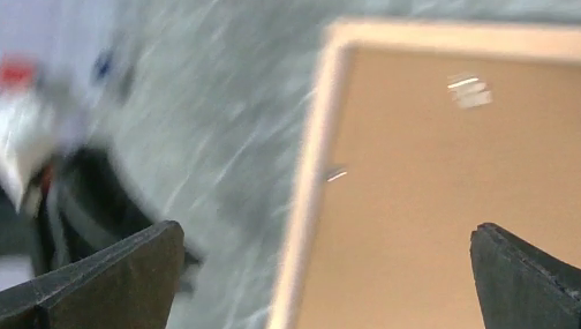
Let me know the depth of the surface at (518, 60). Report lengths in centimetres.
Approximately 27 cm.

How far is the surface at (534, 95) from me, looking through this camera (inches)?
Approximately 10 in.

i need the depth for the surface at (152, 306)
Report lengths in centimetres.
Maybe 13 cm.

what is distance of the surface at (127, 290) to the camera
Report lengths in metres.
I'd say 0.12 m.

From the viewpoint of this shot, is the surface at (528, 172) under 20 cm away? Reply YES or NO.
NO

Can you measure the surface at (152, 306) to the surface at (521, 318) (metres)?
Best guess: 0.09 m.

